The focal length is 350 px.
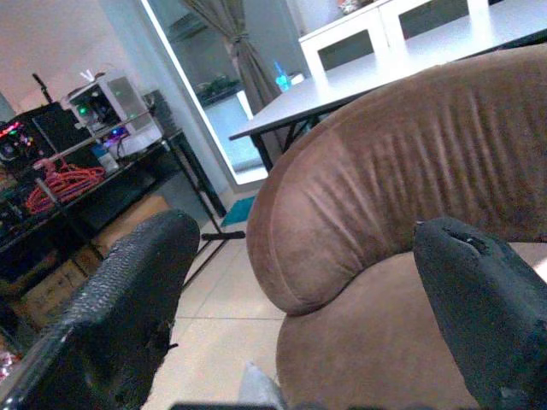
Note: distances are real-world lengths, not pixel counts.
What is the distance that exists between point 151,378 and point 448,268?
2.76 inches

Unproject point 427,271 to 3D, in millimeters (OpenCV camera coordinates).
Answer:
(40, 18, 92)

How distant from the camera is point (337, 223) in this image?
0.81 metres

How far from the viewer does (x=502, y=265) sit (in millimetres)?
68

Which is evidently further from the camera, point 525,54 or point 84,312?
point 525,54

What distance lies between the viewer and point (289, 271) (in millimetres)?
753

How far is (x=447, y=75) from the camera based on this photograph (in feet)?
2.45

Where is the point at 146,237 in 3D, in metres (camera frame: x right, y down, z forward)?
(-0.029, 0.008, 0.078)

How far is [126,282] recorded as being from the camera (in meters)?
0.06

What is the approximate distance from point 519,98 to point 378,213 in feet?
1.15

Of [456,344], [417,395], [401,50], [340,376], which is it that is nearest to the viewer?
[456,344]

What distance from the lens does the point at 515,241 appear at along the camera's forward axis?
72.2cm

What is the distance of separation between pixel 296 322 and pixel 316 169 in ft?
1.16

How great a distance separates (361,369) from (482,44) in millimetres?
785

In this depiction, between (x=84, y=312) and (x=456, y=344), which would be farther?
(x=456, y=344)

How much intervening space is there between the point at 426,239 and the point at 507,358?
35mm

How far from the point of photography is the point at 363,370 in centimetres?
59.0

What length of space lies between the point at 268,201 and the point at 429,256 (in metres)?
0.71

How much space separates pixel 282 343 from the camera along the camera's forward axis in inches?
30.25

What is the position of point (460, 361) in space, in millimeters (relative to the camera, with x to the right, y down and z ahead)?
(41, 36, 78)

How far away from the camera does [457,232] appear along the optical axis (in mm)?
82

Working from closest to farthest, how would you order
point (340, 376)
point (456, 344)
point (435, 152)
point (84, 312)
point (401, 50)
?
point (84, 312)
point (456, 344)
point (340, 376)
point (435, 152)
point (401, 50)

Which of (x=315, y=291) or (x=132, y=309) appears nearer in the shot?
(x=132, y=309)
